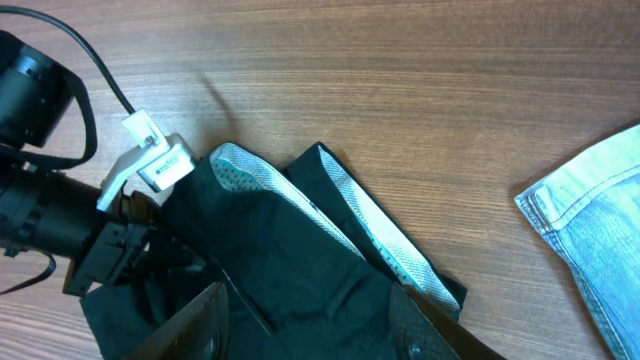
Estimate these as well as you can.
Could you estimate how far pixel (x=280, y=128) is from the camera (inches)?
~12.6 inches

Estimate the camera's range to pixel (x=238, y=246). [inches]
~12.2 inches

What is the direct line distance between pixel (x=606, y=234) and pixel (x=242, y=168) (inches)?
~11.9 inches

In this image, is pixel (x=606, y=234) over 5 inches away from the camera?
Yep

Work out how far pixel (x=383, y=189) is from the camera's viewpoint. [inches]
~11.6 inches

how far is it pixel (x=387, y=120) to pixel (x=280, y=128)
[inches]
~4.1 inches

